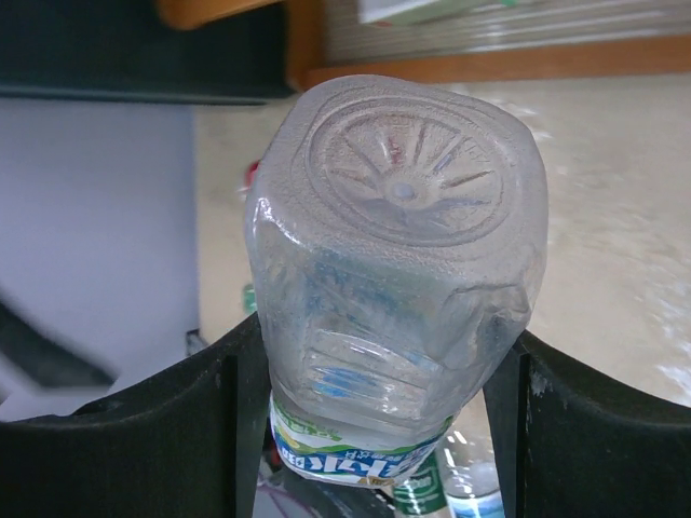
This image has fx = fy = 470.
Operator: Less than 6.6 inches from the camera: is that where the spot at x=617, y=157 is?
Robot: no
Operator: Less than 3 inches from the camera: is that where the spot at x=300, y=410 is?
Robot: no
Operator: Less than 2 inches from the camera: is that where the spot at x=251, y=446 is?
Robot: no
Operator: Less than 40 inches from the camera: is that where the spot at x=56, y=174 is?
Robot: yes
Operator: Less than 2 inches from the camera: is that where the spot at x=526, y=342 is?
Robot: no
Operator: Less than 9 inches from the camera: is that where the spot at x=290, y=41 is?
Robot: no
